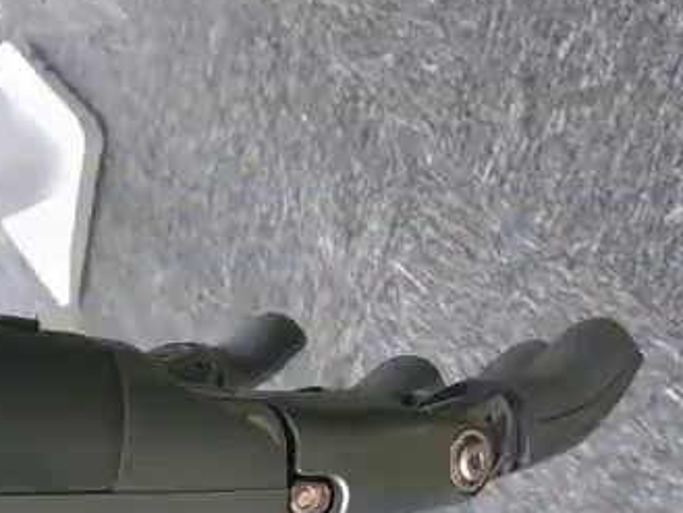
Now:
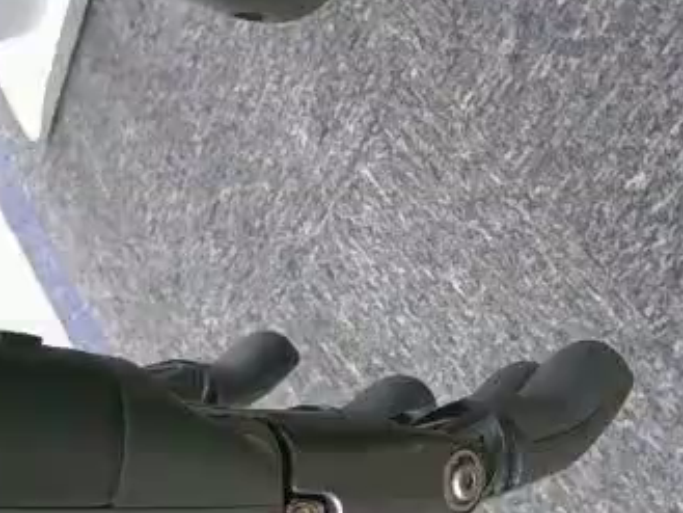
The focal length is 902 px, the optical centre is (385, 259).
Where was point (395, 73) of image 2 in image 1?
[410, 161]
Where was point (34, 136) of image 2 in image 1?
[65, 301]
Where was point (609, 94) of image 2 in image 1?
[628, 135]
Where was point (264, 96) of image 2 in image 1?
[284, 213]
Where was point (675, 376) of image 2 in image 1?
out of view
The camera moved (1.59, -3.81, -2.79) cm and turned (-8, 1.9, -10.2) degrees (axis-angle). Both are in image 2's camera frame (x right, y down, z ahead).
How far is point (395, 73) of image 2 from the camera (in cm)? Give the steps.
Same point in image 1: (410, 161)
Lens distortion: small
With the camera's turn undone = (410, 161) rotated by (8, -1.9, 10.2) degrees = (409, 35)
Disparity in y = 35 - 73 = -38 px
Pixels from centre = 35 - 259 = -224 px
Depth = (focal length * move down - pixels from centre * move ahead) / disparity = (902 * (-3.81) - (-224) * (-2.79)) / (-38) = (-3436.62 - 624.96) / (-38) = -4061.58 / (-38) = 106.9 cm
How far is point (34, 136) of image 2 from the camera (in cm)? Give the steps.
Same point in image 1: (65, 301)
Lens distortion: small
With the camera's turn undone = (65, 301) rotated by (8, -1.9, 10.2) degrees = (37, 114)
Disparity in y = 114 - 136 = -22 px
Pixels from centre = 114 - 259 = -145 px
Depth = (focal length * move down - pixels from centre * move ahead) / disparity = (902 * (-3.81) - (-145) * (-2.79)) / (-22) = (-3436.62 - 404.55) / (-22) = -3841.17 / (-22) = 174.6 cm
